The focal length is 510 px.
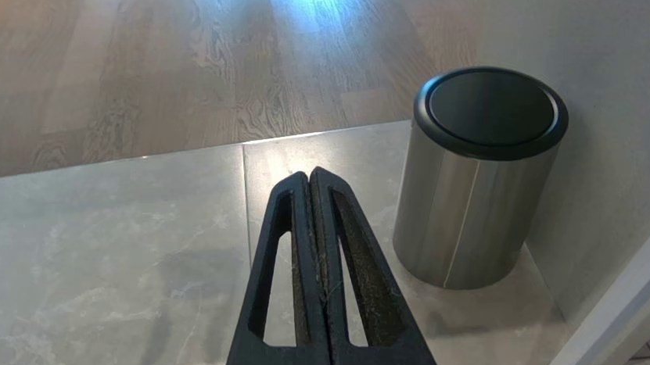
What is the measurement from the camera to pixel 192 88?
1.262 meters

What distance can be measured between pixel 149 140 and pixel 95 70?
368 millimetres

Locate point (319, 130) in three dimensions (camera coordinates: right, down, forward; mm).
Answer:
(-15, -114, 1139)

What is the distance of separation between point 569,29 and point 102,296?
84.8 centimetres

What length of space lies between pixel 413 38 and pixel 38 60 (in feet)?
3.467

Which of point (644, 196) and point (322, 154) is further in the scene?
point (322, 154)

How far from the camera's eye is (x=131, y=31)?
1.464 m

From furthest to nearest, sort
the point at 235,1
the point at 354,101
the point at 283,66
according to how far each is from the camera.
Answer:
the point at 235,1, the point at 283,66, the point at 354,101

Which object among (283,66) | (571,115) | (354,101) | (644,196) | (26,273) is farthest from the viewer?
(283,66)

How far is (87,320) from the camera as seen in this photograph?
0.827 meters

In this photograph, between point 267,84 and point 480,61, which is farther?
point 267,84

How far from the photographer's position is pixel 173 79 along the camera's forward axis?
129.2 centimetres

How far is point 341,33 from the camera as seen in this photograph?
1.402 m

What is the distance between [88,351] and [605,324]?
0.735 metres

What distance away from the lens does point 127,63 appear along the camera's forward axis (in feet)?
4.434

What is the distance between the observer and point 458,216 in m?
0.755

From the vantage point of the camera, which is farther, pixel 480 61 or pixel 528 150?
pixel 480 61

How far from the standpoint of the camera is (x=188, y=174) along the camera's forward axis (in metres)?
1.054

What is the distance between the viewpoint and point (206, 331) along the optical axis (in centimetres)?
80.6

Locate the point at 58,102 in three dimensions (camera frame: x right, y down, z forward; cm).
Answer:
(-69.5, -20.9, 124.9)

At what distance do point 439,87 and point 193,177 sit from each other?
21.54 inches

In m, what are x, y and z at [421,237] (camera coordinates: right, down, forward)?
(0.154, 0.091, 0.825)

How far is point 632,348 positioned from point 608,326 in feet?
1.036
